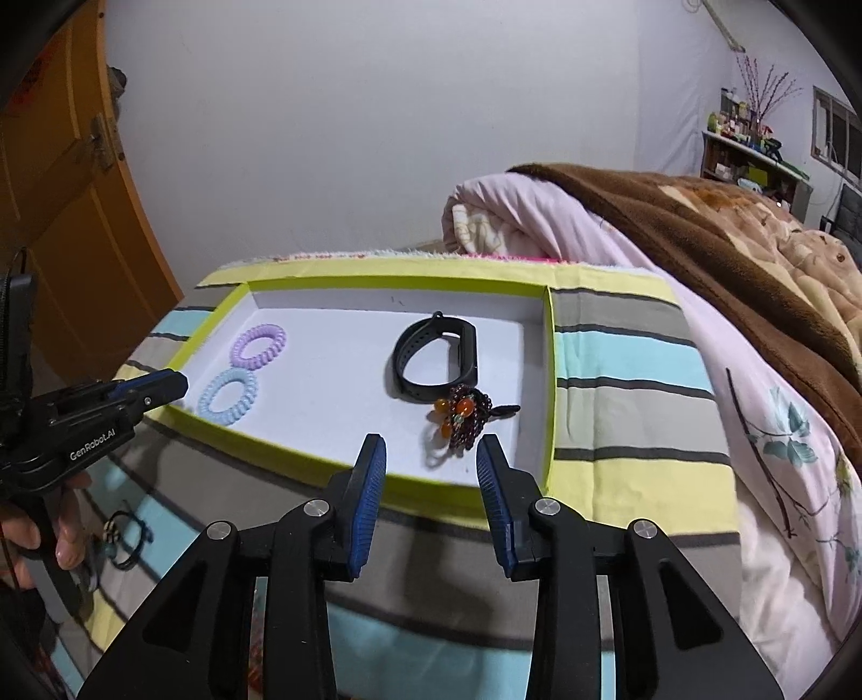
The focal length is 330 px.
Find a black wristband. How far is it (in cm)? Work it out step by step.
Position in the image: (420, 334)
Endpoints: (392, 359), (476, 354)
Size in pixels = √((476 - 392)² + (359 - 354)²) = 84 px
Real size ≈ 5.3 cm
Distance = focal length · real size / size in pixels = 330 · 5.3 / 84 = 20.8 cm
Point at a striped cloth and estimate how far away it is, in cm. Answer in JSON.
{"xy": [432, 621], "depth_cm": 11.5}
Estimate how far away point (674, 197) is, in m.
0.442
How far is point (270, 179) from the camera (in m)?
0.957
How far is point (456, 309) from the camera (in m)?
0.254
